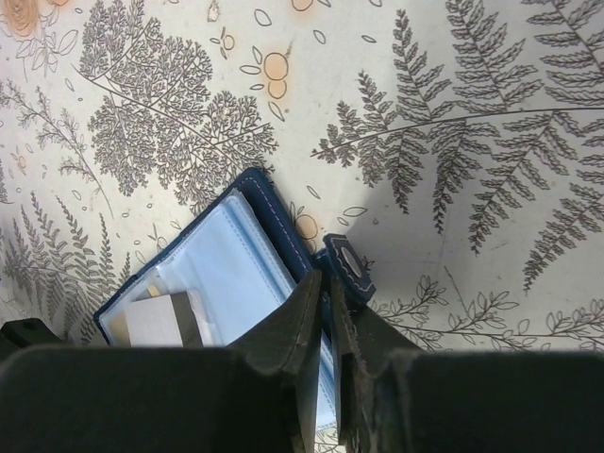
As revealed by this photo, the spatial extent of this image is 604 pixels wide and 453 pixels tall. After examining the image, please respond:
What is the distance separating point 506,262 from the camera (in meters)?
0.119

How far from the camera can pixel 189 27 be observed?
0.556 ft

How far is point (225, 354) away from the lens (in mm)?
39

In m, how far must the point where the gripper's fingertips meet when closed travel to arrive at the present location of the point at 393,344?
0.068

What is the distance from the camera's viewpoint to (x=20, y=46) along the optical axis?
241mm

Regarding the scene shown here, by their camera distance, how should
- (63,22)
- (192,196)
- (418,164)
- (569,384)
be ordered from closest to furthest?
(569,384), (418,164), (192,196), (63,22)

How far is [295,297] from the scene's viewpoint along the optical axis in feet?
0.378

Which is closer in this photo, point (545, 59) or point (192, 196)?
point (545, 59)

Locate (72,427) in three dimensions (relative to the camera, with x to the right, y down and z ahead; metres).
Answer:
(-0.017, 0.015, 0.031)

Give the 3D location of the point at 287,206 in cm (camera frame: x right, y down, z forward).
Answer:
(-0.5, -0.8, 15.9)

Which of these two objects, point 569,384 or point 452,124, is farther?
point 452,124

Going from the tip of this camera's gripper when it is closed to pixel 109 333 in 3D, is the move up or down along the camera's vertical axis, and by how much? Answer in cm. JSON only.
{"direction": "down", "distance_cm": 4.3}

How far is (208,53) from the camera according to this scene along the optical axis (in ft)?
0.546

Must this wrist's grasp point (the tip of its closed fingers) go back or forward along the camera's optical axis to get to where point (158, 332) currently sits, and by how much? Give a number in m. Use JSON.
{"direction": "forward", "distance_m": 0.057}

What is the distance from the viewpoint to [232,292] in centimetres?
18.0

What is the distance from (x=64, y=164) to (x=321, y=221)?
170mm

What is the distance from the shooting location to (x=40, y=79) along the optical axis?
0.237 meters

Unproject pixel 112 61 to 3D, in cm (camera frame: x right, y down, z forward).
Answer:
(-8.9, -7.8, 20.0)

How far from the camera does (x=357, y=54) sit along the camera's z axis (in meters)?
0.132

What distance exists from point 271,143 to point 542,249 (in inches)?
3.94

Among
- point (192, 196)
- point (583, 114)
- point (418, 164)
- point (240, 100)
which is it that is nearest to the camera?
point (583, 114)

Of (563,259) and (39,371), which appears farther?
(563,259)

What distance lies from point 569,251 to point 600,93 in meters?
0.042

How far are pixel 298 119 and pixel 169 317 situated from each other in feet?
0.375

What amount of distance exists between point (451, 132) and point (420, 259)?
42mm

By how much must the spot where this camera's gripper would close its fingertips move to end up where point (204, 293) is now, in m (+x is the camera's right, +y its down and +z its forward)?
(-0.054, 0.011, 0.041)

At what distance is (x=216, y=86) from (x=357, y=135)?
0.066 meters
